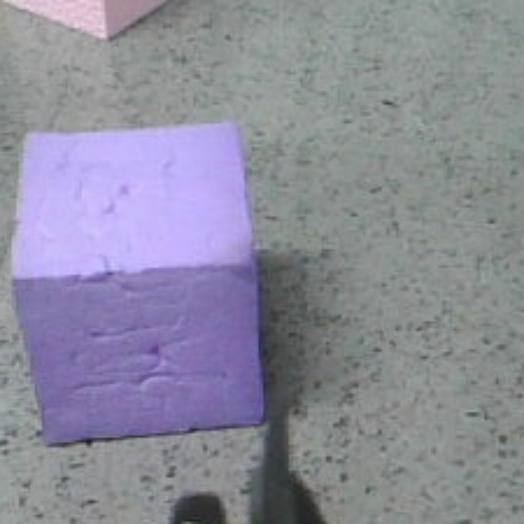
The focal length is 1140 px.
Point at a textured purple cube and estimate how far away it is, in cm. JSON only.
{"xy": [136, 273], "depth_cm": 26.9}
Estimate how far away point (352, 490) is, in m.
0.289
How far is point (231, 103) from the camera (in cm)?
42.5
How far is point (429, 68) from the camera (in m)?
0.435
